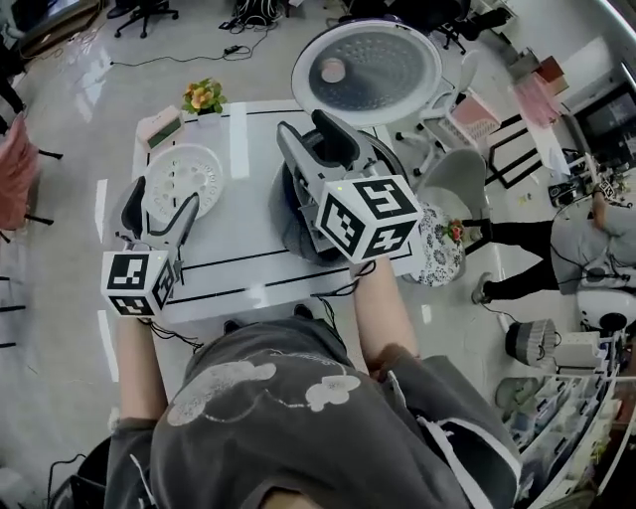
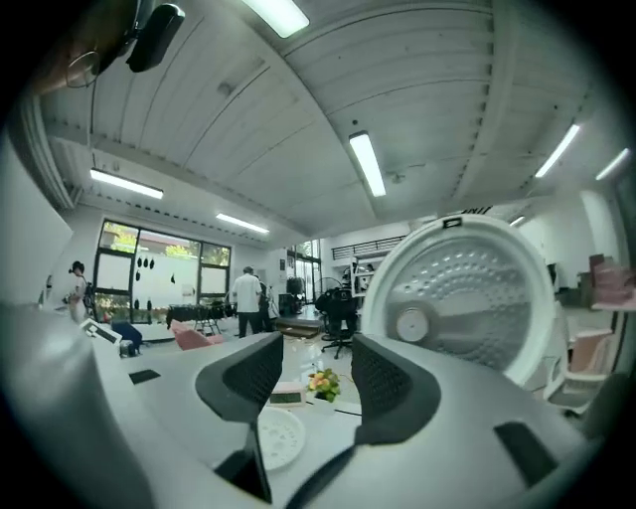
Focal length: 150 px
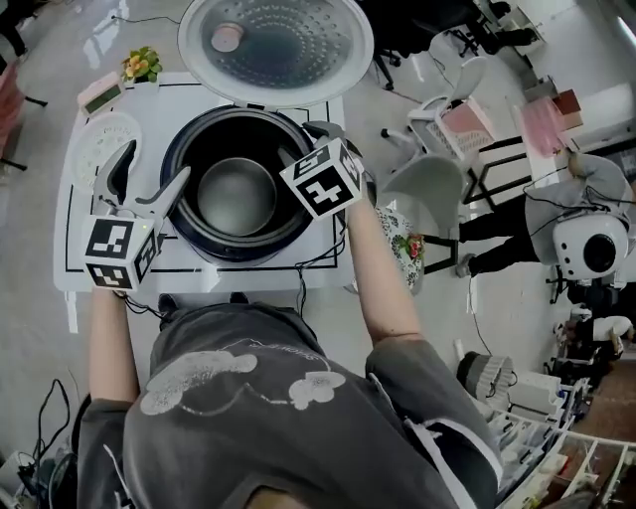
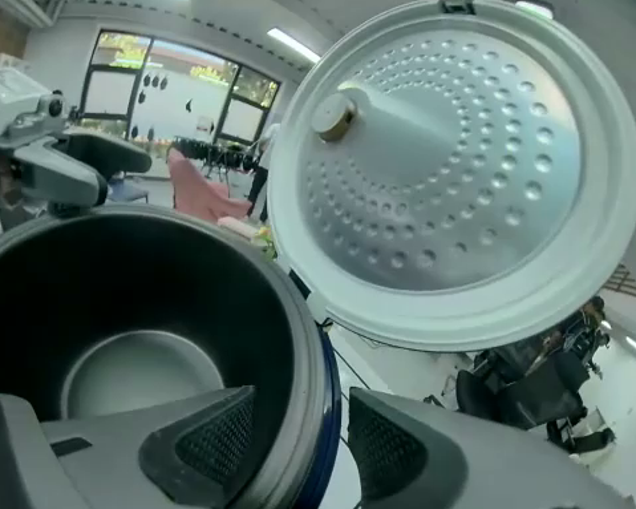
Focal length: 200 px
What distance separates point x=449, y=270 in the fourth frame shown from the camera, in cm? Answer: 10 centimetres.
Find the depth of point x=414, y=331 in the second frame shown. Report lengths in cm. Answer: 16 centimetres.
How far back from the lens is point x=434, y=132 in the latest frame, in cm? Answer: 11 centimetres.
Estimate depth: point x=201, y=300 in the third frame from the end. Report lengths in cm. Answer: 335 centimetres.
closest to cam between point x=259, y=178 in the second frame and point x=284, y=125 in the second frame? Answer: Point x=284, y=125 in the second frame.
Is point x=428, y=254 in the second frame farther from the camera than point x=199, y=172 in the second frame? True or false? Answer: False.
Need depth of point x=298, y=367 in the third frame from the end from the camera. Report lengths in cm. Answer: 196 centimetres.
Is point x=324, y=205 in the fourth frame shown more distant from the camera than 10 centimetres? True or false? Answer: True.
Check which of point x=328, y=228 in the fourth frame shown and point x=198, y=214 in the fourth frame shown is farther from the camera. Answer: Point x=198, y=214 in the fourth frame shown.
